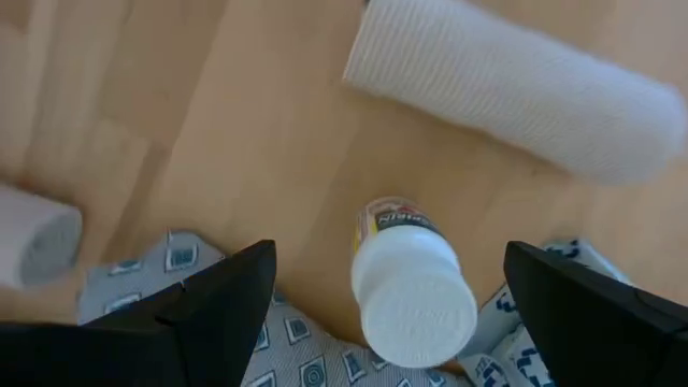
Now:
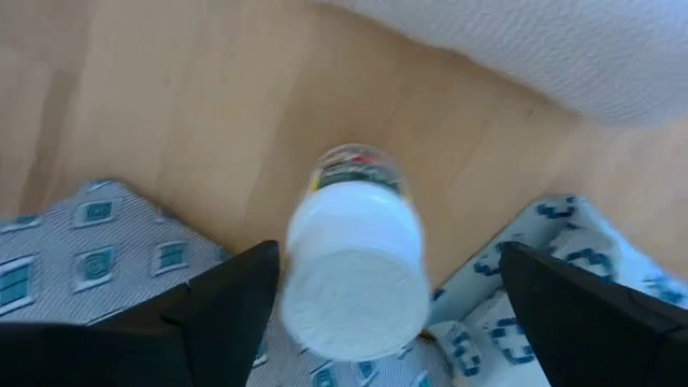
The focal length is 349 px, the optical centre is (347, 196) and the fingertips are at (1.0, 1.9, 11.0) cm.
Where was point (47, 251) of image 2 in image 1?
[147, 290]
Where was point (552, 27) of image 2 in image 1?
[545, 111]
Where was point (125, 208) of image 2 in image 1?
[201, 255]
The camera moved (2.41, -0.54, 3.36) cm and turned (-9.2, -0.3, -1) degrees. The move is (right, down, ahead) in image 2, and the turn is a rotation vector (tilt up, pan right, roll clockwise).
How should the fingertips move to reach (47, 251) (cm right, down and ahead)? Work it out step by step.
Same point in image 1: (147, 290)
Lens distortion: small
Without the rotation = (147, 290) rotated by (9.2, 0.3, 1) degrees = (154, 228)
Shift in x = 154 - 47 = 107 px
Pixels from centre = 154 - 347 = -193 px
Depth = (focal length * move right - pixels from centre * move ahead) / shift = (349 * 2.41 - (-193) * 3.36) / 107 = (841.09 - (-648.48)) / 107 = 1489.57 / 107 = 13.9 cm
Right of the camera ~ -12.1 cm
Down from the camera ~ 2.2 cm
From the fingertips = (right, down, depth) - fingertips = (-12.1, 2.2, 13.9) - (1.0, 1.9, 11.0) = (-13.1, 0.3, 2.9) cm
Is that point where the fingertips would close? no
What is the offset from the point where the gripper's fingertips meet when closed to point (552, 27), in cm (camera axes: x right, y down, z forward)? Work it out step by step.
Same point in image 1: (545, 111)
Lens distortion: small
Without the rotation = (545, 111) rotated by (9.2, 0.3, 1) degrees = (560, 52)
Shift in y = 52 - 27 = 25 px
Pixels from centre = 52 - 196 = -144 px
Depth = (focal length * move down - pixels from centre * move ahead) / shift = (349 * (-0.54) - (-144) * 3.36) / 25 = (-188.46 - (-483.84)) / 25 = 295.38 / 25 = 11.8 cm
Right of the camera = (x - centre x) * depth / focal length = (552 - 347) * 11.8 / 349 = 6.9 cm
Down from the camera = (y - centre y) * depth / focal length = (27 - 196) * 11.8 / 349 = -5.7 cm
From the fingertips = (right, down, depth) - fingertips = (6.9, -5.7, 11.8) - (1.0, 1.9, 11.0) = (5.9, -7.6, 0.8) cm
Is that point where the fingertips would close? no
